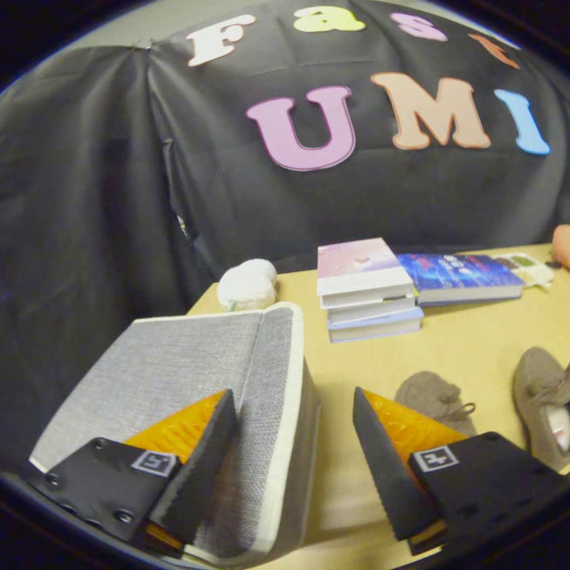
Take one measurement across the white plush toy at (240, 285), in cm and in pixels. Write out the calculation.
Real size: about 12.6 cm
Opposite edges: (218, 287), (275, 282)
Size in the image = sqrt((275 - 218)^2 + (287 - 282)^2) = 57 px
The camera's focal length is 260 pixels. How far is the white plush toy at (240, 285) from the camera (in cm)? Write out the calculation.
Depth = focal length * real size / size in the image = 260 * 12.6 / 57 = 57.5 cm
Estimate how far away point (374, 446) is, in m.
0.09
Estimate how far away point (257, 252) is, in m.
0.89
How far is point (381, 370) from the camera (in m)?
0.37
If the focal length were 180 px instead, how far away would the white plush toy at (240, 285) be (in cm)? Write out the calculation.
Depth = focal length * real size / size in the image = 180 * 12.6 / 57 = 39.8 cm
